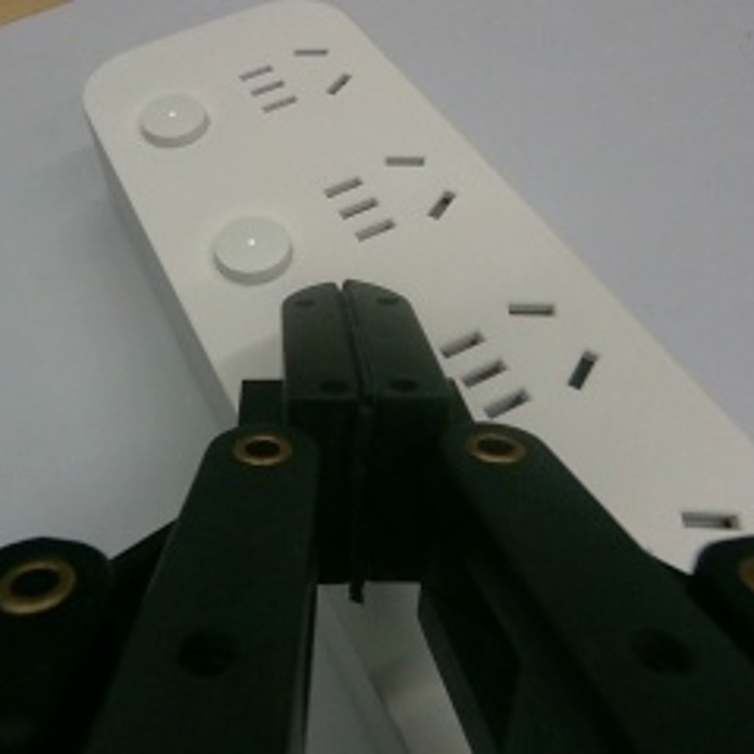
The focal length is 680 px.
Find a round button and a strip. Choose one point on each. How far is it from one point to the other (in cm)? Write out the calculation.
Round button: at (249, 246), depth ≈ 12.7 cm
Strip: at (570, 391), depth ≈ 10.8 cm
Difference across the image ≈ 5.8 cm
Depth difference = 12.7 - 10.8 = 1.9 cm
Straight-line distance = sqrt(difference across the image^2 + depth difference^2) = sqrt(5.8^2 + 1.9^2) = 6.1 cm
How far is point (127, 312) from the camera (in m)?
0.163
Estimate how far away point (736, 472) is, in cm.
9.9
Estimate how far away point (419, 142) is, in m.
0.141
